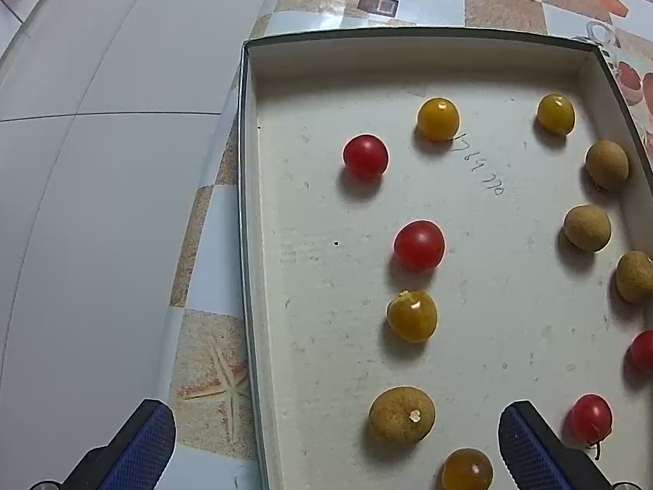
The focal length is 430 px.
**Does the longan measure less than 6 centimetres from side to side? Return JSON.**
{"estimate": true}

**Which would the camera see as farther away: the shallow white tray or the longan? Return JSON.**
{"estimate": "shallow white tray"}

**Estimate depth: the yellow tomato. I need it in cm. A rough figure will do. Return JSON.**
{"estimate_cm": 16}

